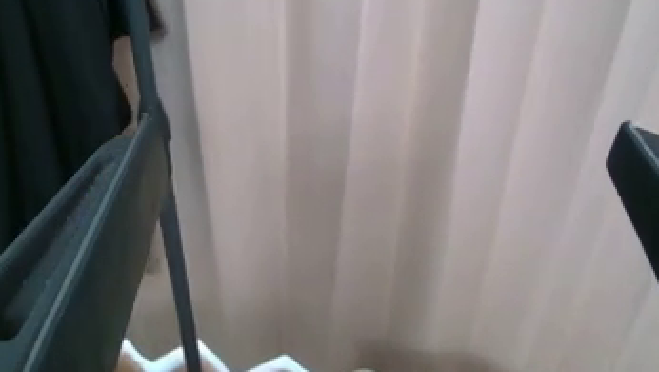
distance camera to the surface at (545,308) (centimetres): 111.6
distance from camera to the surface at (589,153) (centimetres): 91.3
range the surface at (366,289) to the surface at (397,342) (centimetres): 15.7
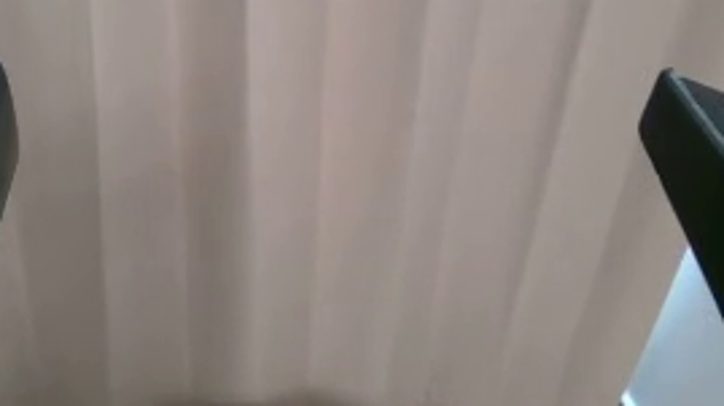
distance camera to the surface at (674,262) (centimetres): 121.2
distance from camera to the surface at (300,71) (centimetres): 92.9
range the surface at (674,262) to the surface at (176,52) (centimetres): 72.3
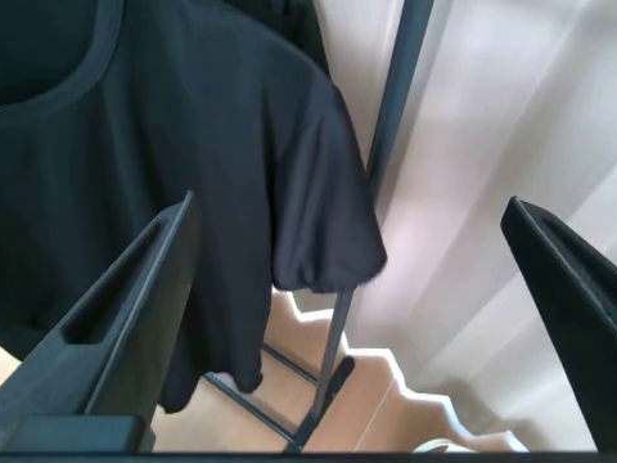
distance camera to the surface at (297,315) (centimetres): 131.5
distance from camera to the surface at (302,355) (centimetres): 123.9
range the surface at (302,355) to the surface at (297,315) (centimetres): 13.0
